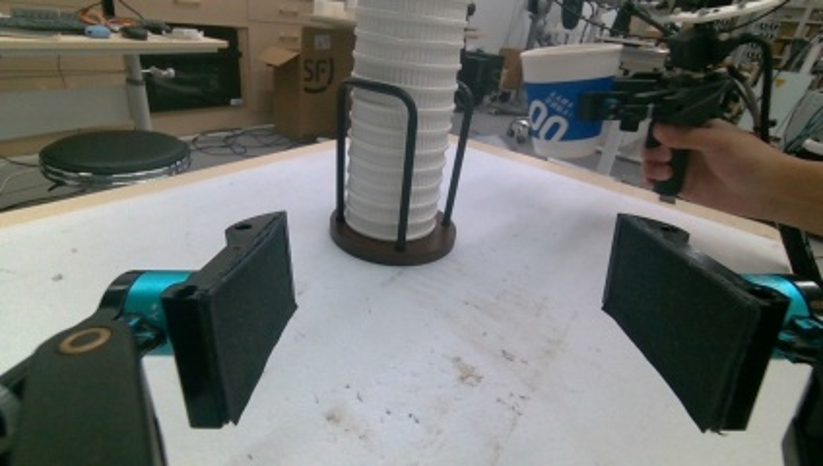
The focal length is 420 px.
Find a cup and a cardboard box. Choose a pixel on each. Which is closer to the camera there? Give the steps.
Cup: at (567, 70), depth ≈ 35.1 cm
Cardboard box: at (313, 68), depth ≈ 244.4 cm
Comparison: 35.1 < 244.4
Closer to the camera: cup
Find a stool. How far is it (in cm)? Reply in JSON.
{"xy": [98, 160], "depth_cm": 97.5}
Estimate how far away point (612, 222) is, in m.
0.45
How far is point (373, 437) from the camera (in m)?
0.19
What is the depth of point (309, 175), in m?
0.47
